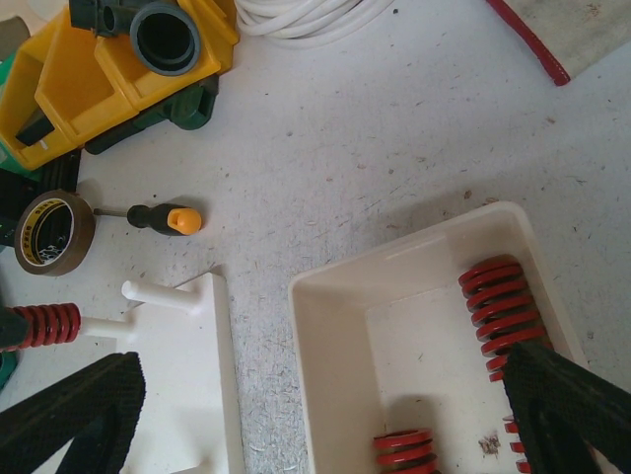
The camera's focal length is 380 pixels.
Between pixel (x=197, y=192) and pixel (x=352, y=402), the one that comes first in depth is pixel (x=352, y=402).
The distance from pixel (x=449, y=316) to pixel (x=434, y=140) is 11.2 cm.
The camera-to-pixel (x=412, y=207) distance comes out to 24.0 cm.
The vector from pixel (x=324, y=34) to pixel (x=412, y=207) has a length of 17.9 cm.
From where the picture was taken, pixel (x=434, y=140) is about 24.6 cm away.
